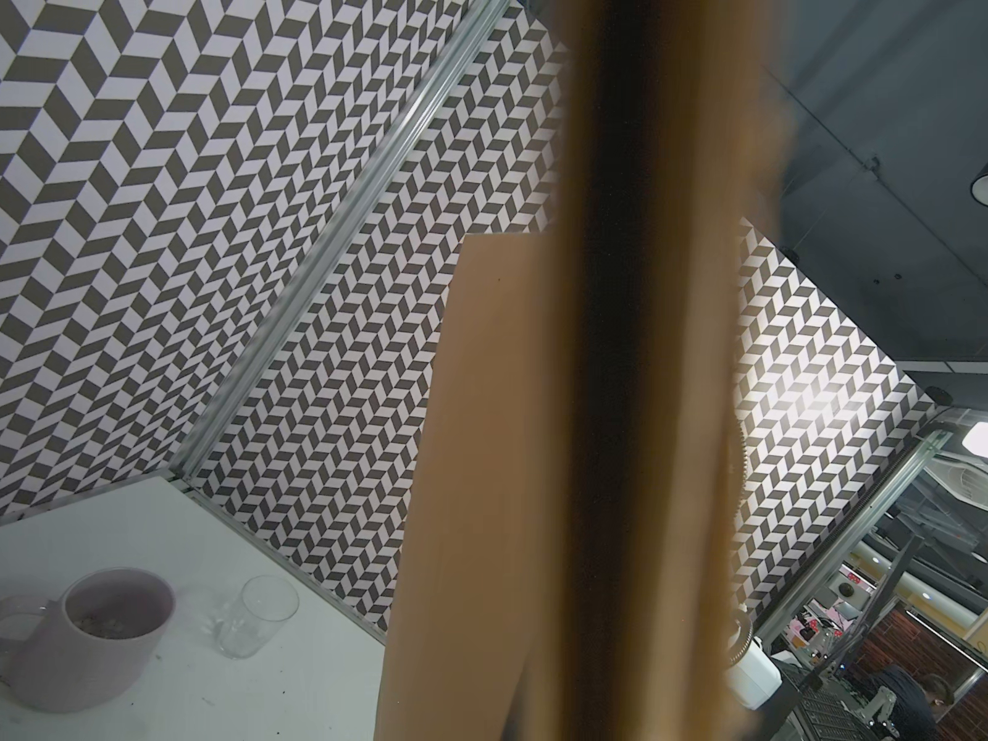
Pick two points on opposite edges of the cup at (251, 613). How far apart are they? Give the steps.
Physical size ≈ 6.5 cm
Opposite edges: (236, 599), (274, 634)
Size in pixels = √((274 − 236)² + (634 − 599)²) = 52 px
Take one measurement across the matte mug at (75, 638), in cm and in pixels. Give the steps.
Physical size ≈ 11.1 cm
Opposite edges: (63, 594), (95, 704)
Size in pixels = √((95 − 63)² + (704 − 594)²) = 115 px
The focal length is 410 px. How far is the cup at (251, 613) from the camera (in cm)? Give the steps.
Distance = focal length × physical size ÷ size in pixels = 410 × 6.5 ÷ 52 = 51.2 cm
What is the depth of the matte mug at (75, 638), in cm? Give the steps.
Distance = focal length × physical size ÷ size in pixels = 410 × 11.1 ÷ 115 = 39.6 cm
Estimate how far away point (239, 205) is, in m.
0.505
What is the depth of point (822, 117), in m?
2.326
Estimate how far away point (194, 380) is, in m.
0.626
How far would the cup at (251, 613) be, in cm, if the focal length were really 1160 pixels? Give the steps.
Distance = focal length × physical size ÷ size in pixels = 1160 × 6.5 ÷ 52 = 145.0 cm
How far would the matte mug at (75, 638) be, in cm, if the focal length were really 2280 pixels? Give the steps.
Distance = focal length × physical size ÷ size in pixels = 2280 × 11.1 ÷ 115 = 220.1 cm
